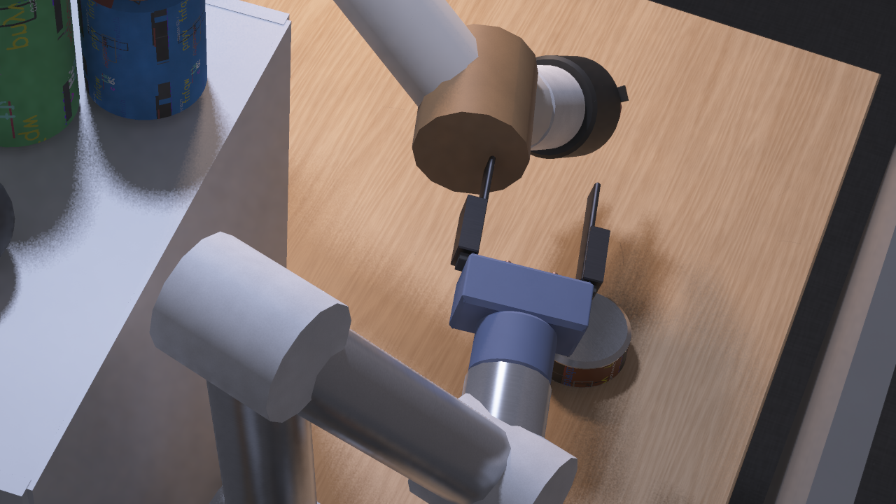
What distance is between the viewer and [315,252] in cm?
166.7

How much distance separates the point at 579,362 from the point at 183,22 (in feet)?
1.728

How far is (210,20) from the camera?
130.3 cm

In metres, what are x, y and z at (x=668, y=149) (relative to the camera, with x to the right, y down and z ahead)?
(0.207, -0.096, 1.783)

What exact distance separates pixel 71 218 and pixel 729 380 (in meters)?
0.653

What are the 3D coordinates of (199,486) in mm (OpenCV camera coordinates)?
(-187, 176, 1429)

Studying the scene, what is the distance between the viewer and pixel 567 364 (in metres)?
1.568

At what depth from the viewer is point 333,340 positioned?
1084 mm

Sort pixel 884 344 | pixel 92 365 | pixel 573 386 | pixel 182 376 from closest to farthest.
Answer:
pixel 884 344 < pixel 92 365 < pixel 182 376 < pixel 573 386

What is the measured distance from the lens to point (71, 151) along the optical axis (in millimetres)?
1214

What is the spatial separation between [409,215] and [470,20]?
0.268 m

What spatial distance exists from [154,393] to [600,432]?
461 millimetres

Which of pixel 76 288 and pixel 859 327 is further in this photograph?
pixel 76 288

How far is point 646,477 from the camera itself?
1539 mm

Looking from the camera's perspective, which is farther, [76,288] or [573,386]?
[573,386]

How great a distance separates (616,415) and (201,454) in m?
0.364

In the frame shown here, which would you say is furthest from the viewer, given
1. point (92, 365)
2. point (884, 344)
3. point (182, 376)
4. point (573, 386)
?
point (573, 386)

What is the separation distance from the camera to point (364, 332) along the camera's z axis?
1.614 meters

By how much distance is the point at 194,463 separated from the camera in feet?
4.569

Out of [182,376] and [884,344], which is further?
[182,376]

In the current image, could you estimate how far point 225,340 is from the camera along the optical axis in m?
1.048

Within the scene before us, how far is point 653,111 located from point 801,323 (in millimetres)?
1124

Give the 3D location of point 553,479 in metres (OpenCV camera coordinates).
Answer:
(0.068, 0.147, 1.232)
